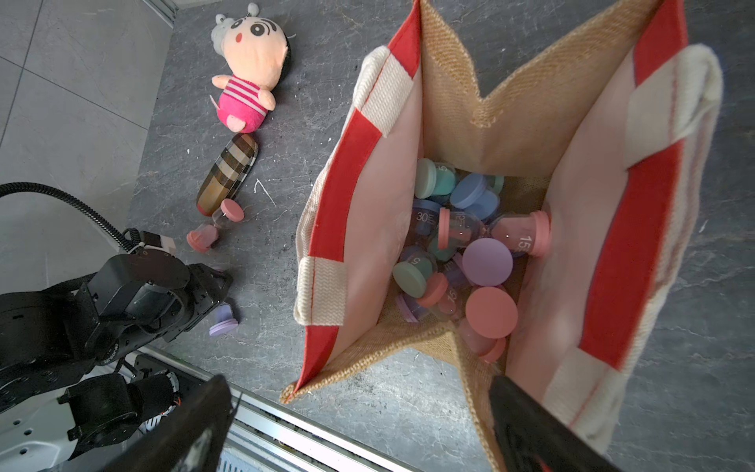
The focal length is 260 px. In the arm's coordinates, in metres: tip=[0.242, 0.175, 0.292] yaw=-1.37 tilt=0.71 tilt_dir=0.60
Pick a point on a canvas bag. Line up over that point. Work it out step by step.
Canvas bag: at (593, 128)
Where the gripper would land: (432, 315)
Error right in the picture ≈ 0.122 m
Error up in the picture ≈ 0.130 m
Picture right, in the arm's axes = (cos(yaw), sin(yaw)) = (cos(-1.37), sin(-1.37)) = (0.199, -0.980)
Picture up, in the arm's axes = (-sin(yaw), cos(yaw)) = (0.980, 0.199)
Move = error right × picture right + error up × picture up = 0.122 × (0.199, -0.980) + 0.130 × (0.980, 0.199) = (0.152, -0.094) m
Target = tip + move = (0.242, 0.175) + (0.152, -0.094) = (0.394, 0.081) m
Distance to move = √(0.152² + (-0.094)²) = 0.179 m
Lined up before the move (within 0.02 m)? 0.179 ≥ 0.02, so no
